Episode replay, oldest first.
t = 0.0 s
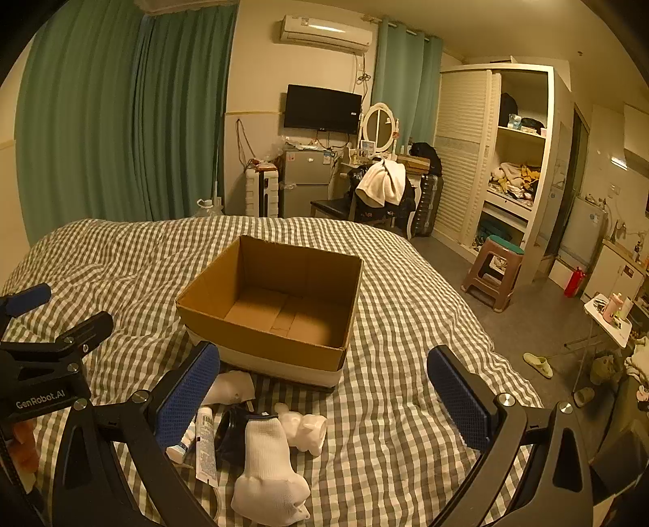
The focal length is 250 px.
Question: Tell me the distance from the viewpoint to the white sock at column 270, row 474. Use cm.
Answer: 16.9 cm

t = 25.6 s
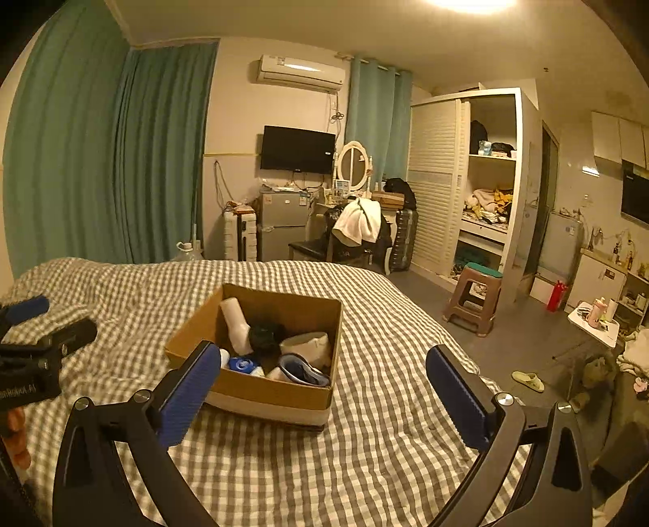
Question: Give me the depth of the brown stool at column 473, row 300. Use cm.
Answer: 189.6 cm

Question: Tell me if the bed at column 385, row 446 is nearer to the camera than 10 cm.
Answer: No

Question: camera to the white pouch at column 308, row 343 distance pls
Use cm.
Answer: 37.4 cm

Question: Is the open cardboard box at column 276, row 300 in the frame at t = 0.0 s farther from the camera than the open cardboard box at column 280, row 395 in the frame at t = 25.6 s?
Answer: Yes

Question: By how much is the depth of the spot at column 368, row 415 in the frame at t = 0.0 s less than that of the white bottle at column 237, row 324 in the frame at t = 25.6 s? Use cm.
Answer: 10.9 cm

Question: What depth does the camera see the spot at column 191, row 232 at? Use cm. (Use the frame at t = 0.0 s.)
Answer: 58.1 cm

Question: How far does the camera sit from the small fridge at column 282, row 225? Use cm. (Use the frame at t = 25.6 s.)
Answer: 216.7 cm

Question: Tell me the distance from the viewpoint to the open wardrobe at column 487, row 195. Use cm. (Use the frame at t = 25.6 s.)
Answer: 214.4 cm

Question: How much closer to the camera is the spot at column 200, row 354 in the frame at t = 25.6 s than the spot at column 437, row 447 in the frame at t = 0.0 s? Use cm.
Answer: 14.2 cm

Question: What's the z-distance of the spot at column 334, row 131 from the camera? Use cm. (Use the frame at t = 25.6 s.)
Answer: 239.1 cm

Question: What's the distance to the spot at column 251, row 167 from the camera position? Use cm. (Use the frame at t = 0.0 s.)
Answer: 195.3 cm

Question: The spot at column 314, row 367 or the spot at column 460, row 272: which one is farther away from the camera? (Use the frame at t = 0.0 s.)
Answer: The spot at column 460, row 272

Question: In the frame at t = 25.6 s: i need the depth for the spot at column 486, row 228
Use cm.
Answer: 201.8 cm

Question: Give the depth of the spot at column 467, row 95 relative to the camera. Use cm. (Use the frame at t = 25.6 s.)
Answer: 173.6 cm

